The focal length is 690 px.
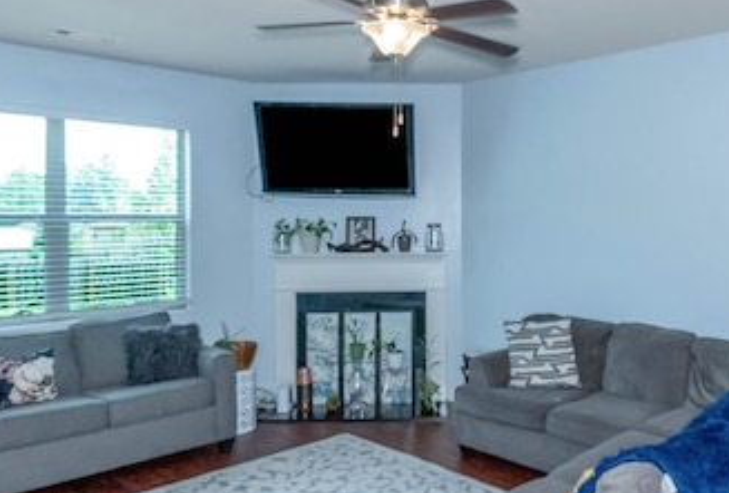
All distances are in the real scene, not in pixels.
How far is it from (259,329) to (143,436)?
1.58 metres

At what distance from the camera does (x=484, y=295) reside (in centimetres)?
577

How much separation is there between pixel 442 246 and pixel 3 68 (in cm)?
340

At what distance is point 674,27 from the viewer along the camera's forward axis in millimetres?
3954

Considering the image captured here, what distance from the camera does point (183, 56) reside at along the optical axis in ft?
16.9

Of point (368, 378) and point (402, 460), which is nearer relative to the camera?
point (402, 460)

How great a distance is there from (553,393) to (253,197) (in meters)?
3.09

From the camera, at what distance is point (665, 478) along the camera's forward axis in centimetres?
192

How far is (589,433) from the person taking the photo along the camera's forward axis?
12.5 feet

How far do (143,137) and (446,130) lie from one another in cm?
242

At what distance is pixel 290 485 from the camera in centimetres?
433

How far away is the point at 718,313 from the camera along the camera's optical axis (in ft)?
13.5

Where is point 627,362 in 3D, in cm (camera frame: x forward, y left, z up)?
(426, -170, -75)

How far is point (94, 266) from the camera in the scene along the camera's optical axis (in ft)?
17.8

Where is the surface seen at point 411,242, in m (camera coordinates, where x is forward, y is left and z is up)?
(5.90, -0.42, 0.04)

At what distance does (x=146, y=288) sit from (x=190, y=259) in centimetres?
39

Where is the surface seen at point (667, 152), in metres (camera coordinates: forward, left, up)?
(4.38, -2.05, 0.63)

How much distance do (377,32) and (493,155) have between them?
3.07 meters

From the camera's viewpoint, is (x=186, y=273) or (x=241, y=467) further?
(x=186, y=273)

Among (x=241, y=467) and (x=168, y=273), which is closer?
(x=241, y=467)

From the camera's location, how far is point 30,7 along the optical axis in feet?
13.4
